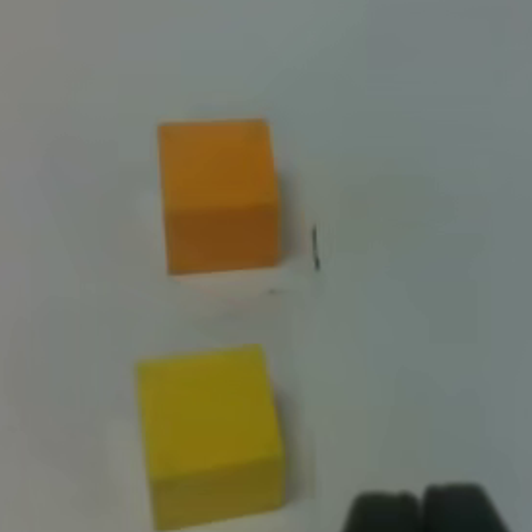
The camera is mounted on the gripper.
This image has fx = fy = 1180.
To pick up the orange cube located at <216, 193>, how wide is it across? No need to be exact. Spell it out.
Four centimetres.

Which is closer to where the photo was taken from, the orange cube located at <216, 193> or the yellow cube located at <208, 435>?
The yellow cube.

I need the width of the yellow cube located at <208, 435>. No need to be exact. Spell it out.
Four centimetres.

